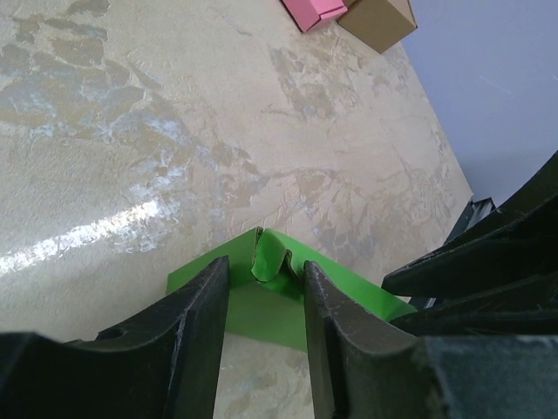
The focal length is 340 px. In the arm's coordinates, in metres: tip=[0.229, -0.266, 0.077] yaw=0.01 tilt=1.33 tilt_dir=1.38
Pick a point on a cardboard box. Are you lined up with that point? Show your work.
Cardboard box: pixel (380, 22)
Spot straight below the gripper: (265, 268)
Offset right in the picture ≈ 0.214 m
Offset up in the picture ≈ 0.382 m
Picture right, in the arm's axes = (cos(yaw), sin(yaw)) = (cos(0.01), sin(0.01)) = (1.000, 0.010)
Picture up, in the arm's axes = (-sin(yaw), cos(yaw)) = (-0.010, 1.000)
Move = offset right * picture right + offset up * picture up = 0.214 * (1.000, 0.010) + 0.382 * (-0.010, 1.000) = (0.210, 0.384) m
Goal = tip + move = (0.229, -0.266) + (0.210, 0.384) = (0.439, 0.118) m
Length of the move = sqrt(0.210^2 + 0.384^2) = 0.438 m
Lined up (within 0.02 m)? 0.438 >= 0.02, so no
